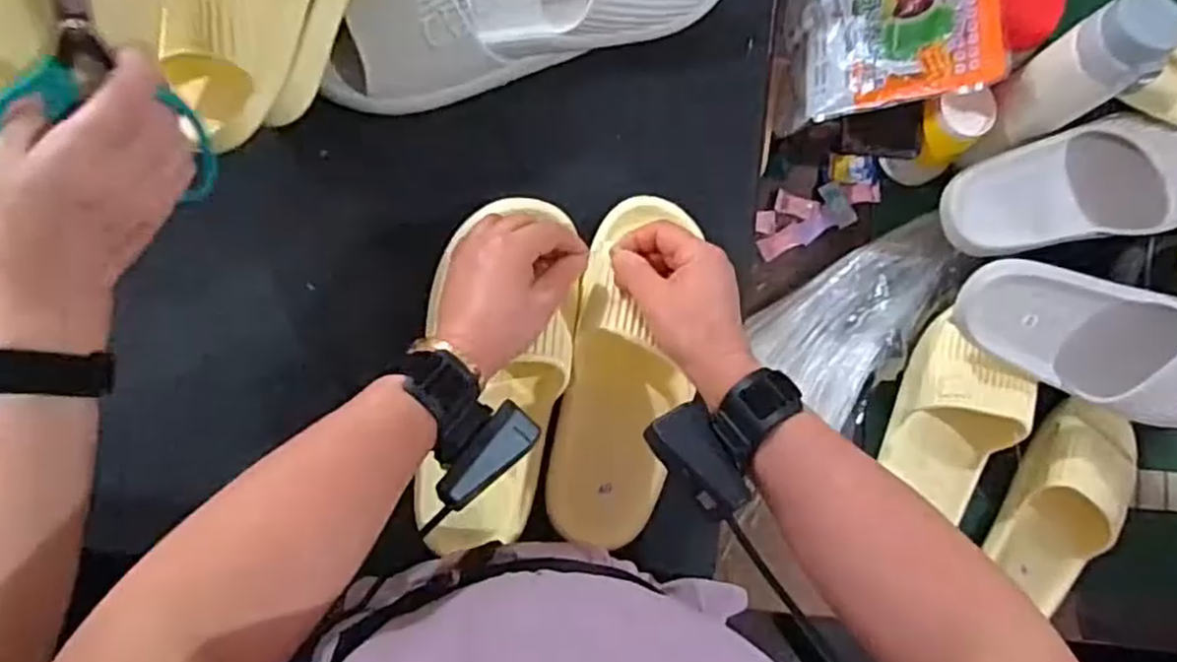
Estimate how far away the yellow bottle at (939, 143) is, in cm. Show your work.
Endpoints: (888, 178), (989, 88)
True span ≈ 12.8 cm
Apparent span = sqrt((989 - 888)^2 + (178 - 88)^2) = 135 px
Focal length ≈ 740 px
Depth = focal length * true span / apparent span = 740 * 12.8 / 135 = 70.2 cm
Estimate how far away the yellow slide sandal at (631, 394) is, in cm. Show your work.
Endpoints: (662, 200), (599, 550)
True span ≈ 26.4 cm
Apparent span = sqrt((662 - 599)^2 + (550 - 200)^2) = 356 px
Depth = focal length * true span / apparent span = 740 * 26.4 / 356 = 54.9 cm
